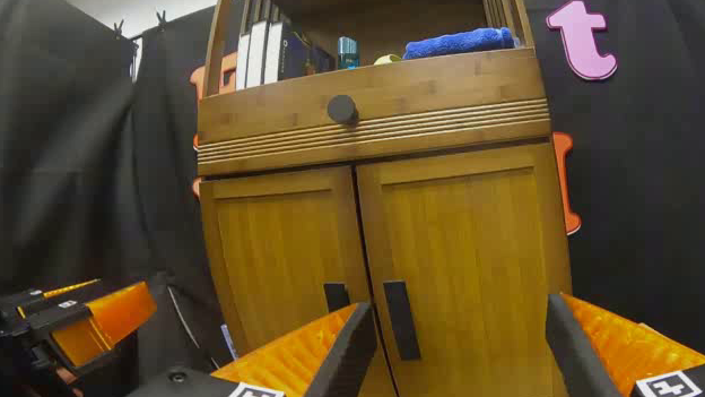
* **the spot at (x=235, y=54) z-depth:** 961 mm
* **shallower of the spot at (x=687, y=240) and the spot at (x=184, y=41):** The spot at (x=687, y=240)
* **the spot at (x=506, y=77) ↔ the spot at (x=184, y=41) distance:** 1210 mm
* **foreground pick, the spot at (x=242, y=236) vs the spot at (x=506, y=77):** The spot at (x=506, y=77)
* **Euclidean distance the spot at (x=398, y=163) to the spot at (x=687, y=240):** 895 mm
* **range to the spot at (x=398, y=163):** 492 mm
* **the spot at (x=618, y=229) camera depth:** 771 mm
